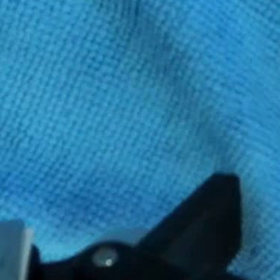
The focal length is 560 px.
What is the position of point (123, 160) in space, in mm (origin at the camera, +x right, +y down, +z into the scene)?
(-4, 6, 155)

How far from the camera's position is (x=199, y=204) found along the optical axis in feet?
0.417

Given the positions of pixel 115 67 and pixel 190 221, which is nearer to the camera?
pixel 190 221

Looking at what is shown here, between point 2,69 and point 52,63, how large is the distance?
0.042 ft

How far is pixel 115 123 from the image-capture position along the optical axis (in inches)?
6.02

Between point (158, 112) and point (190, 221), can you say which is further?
point (158, 112)

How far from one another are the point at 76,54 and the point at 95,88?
0.010 meters

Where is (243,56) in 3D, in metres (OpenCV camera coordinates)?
(0.025, -0.021, 0.136)

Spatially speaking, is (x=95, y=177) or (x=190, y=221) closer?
(x=190, y=221)

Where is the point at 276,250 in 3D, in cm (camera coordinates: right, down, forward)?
(3.5, 2.9, 14.4)

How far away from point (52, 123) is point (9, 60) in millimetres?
19

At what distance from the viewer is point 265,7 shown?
132 millimetres

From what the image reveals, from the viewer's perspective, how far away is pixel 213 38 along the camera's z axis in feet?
0.446

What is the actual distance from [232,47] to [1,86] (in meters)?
0.061

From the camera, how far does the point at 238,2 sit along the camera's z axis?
0.134 meters

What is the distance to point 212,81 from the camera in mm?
138

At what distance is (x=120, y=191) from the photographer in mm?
156

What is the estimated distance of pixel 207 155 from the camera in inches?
5.76

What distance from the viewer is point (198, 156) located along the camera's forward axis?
0.147 m
